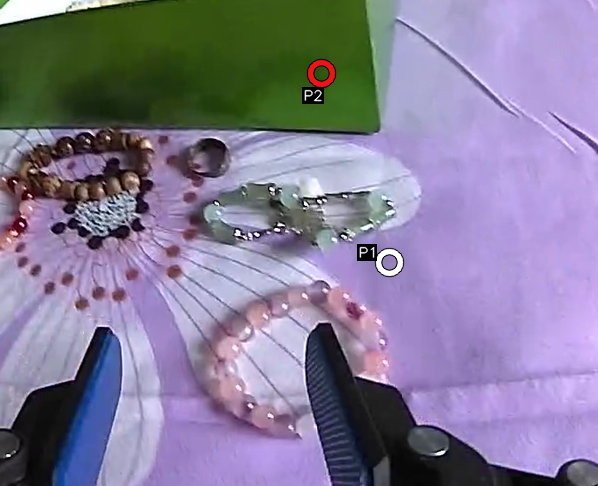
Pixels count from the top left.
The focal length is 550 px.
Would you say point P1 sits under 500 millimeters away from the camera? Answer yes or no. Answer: yes
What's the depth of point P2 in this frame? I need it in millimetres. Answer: 215
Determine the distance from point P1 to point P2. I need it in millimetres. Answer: 81
